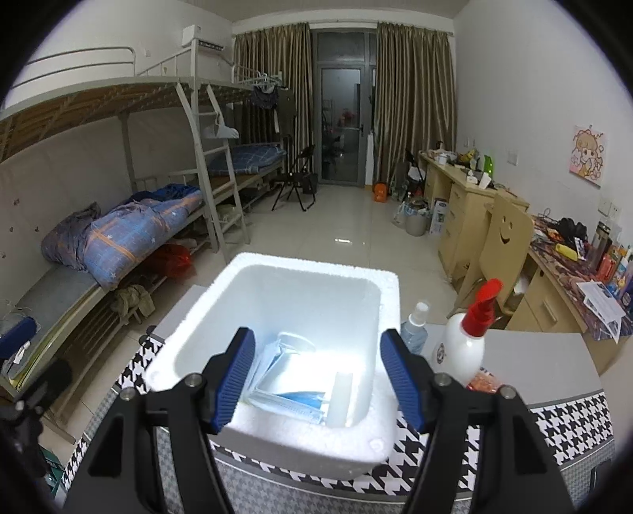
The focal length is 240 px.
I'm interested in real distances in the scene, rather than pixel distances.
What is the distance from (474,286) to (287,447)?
1437mm

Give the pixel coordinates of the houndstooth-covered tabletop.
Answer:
[570,427]

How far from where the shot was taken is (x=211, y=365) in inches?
3.07

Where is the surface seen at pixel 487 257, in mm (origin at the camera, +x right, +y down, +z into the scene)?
(861, -59, 1009)

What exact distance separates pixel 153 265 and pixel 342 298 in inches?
70.87

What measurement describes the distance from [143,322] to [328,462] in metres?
1.696

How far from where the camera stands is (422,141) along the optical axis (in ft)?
9.496

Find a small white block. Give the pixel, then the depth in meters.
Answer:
(342, 399), 0.259 meters

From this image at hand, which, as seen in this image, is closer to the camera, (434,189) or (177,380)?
(177,380)

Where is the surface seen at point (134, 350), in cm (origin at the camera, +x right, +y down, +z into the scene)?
(-112.4, 49.7, 112.4)

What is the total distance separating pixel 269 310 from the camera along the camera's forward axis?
11.02 inches

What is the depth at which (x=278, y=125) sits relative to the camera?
2816 millimetres

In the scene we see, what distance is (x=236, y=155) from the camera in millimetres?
2920

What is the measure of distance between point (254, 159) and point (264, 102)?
82.4 cm

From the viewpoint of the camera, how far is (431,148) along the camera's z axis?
114.61 inches

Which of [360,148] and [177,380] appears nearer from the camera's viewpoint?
[177,380]

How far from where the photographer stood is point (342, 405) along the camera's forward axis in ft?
0.828

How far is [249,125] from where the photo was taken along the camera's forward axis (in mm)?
3214

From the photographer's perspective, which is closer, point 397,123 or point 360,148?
point 397,123
